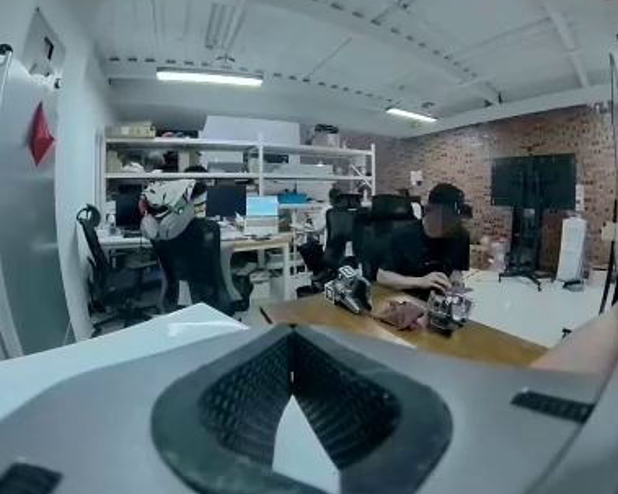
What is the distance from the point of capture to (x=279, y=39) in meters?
2.136

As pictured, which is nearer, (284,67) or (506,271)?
(284,67)

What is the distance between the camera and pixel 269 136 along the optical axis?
3786 millimetres

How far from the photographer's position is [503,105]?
3.147 meters

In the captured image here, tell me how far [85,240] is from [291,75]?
329.7cm

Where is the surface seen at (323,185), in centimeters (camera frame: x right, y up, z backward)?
(26.4, 107.1, -418.0)

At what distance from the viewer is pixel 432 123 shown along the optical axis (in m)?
4.271

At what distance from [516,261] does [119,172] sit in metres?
5.527

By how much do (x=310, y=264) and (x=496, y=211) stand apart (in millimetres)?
3309

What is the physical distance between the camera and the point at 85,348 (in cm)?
20.2

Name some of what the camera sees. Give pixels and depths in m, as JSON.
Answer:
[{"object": "wooden table", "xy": [468, 346], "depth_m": 0.672}, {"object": "reddish rag", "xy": [400, 312], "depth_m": 0.830}, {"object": "seated person", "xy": [436, 247], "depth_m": 1.291}]

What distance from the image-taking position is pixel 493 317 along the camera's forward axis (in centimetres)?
218.3

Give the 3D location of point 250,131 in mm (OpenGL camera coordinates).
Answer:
(-951, 1883, -3656)

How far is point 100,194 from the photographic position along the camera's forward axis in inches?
87.10

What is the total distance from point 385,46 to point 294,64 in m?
1.264

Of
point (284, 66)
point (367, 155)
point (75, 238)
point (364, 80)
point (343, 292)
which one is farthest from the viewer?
point (367, 155)

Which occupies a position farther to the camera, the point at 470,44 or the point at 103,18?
the point at 470,44

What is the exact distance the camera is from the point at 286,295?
2.508 m
